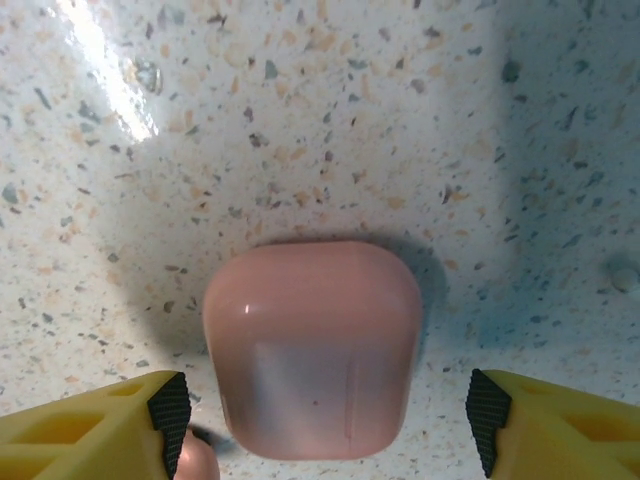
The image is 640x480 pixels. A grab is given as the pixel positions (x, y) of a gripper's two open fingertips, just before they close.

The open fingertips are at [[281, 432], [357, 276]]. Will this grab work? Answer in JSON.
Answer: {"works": false, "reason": "finger_hits_object"}

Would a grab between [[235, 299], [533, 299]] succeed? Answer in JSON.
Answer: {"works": false, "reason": "finger_hits_object"}

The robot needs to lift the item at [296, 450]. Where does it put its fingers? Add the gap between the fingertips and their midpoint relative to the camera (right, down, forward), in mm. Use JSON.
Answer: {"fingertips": [[168, 341], [451, 336]], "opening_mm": 68, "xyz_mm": [-2, 23, 93]}

